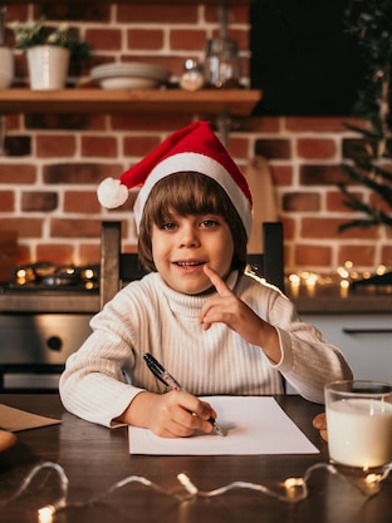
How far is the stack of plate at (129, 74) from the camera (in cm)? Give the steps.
Edge pixels: (89, 75), (168, 75)
Actual size: about 22.7 cm
Size in the image = 168 - 89 = 79 px
Focal length: about 820 px
Distance from the camera = focal length * actual size / size in the image = 820 * 22.7 / 79 = 235.6 cm
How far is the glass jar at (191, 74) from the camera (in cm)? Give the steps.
Edge pixels: (191, 58), (191, 91)
Actual size: about 9.7 cm
Size in the image = 91 - 58 = 33 px
Distance from the camera = focal length * actual size / size in the image = 820 * 9.7 / 33 = 241.0 cm
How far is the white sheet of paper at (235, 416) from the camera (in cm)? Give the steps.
Edge pixels: (128, 441), (309, 439)
Actual size: about 21.6 cm
Size in the image = sqrt((309 - 128)^2 + (441 - 439)^2) = 181 px
Distance from the camera = focal length * actual size / size in the image = 820 * 21.6 / 181 = 97.9 cm
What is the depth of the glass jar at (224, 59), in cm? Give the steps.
Edge pixels: (218, 36), (218, 88)
Actual size: about 15.2 cm
Size in the image = 88 - 36 = 52 px
Distance from the camera = focal length * actual size / size in the image = 820 * 15.2 / 52 = 239.7 cm
